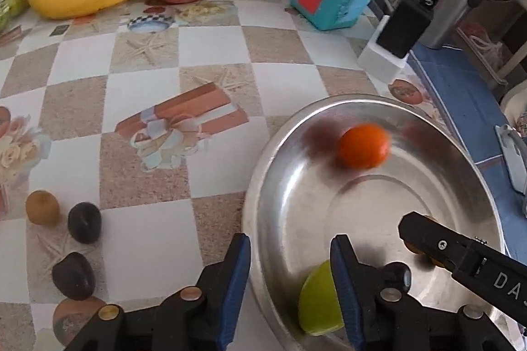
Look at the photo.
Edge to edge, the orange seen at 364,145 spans 0.042 m.
